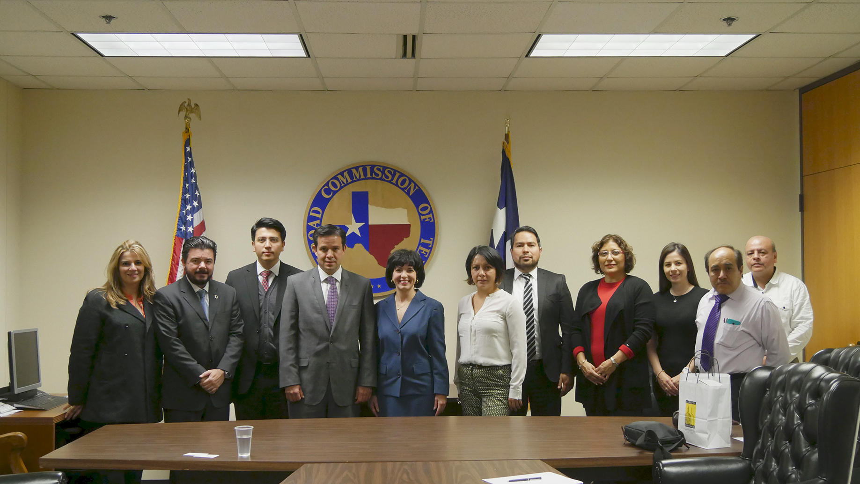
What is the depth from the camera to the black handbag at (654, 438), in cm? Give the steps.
Edges: (626, 425), (671, 458)
True size across the view ≈ 22.6 cm
Size in pixels = √((671 − 626)² + (458 − 425)²) = 56 px
Focal length ≈ 590 px
Distance from the camera = focal length × true size ÷ size in pixels = 590 × 22.6 ÷ 56 = 238.1 cm
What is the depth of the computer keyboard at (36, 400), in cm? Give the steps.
Edges: (8, 399), (67, 402)
True size across the view ≈ 34.1 cm
Size in pixels = √((67 − 8)² + (402 − 399)²) = 59 px
Distance from the camera = focal length × true size ÷ size in pixels = 590 × 34.1 ÷ 59 = 341.0 cm
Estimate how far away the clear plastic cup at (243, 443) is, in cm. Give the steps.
Edges: (243, 425), (247, 456)
True size across the view ≈ 11.9 cm
Size in pixels = √((247 − 243)² + (456 − 425)²) = 31 px
Distance from the camera = focal length × true size ÷ size in pixels = 590 × 11.9 ÷ 31 = 226.5 cm
